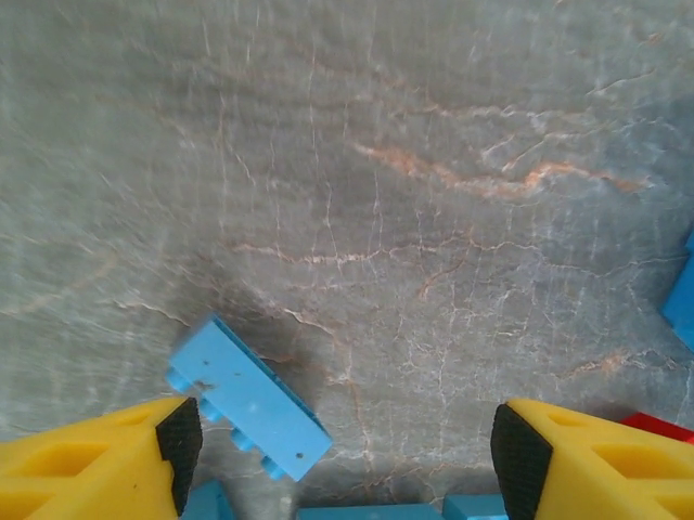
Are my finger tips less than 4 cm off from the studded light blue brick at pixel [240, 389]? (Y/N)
N.
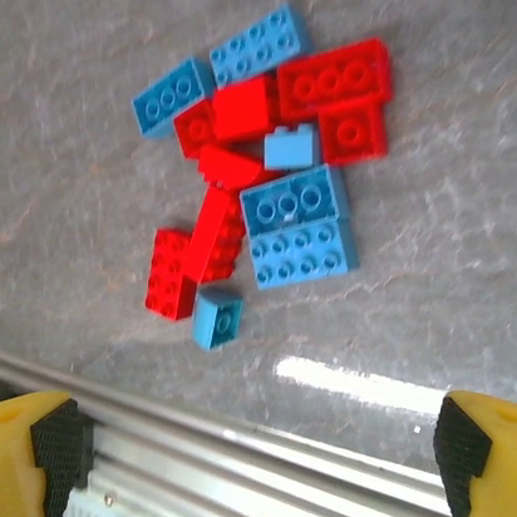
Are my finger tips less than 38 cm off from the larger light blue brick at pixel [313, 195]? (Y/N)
Y.
